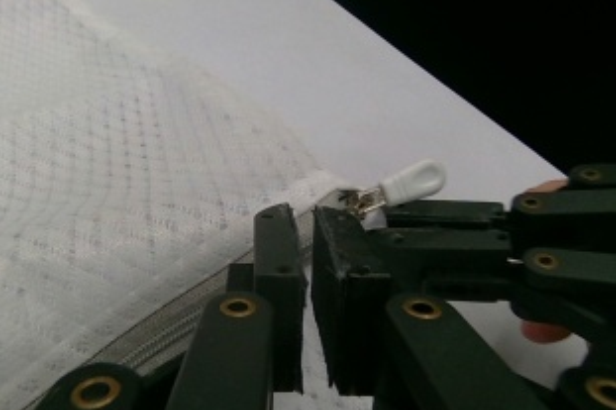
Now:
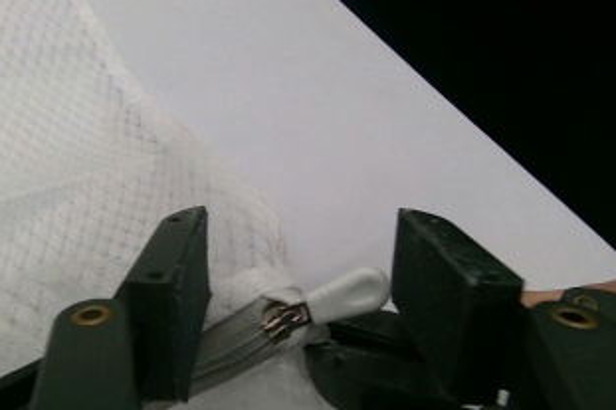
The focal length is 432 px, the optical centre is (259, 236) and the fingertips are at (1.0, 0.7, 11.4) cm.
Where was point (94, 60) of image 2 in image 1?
[56, 5]
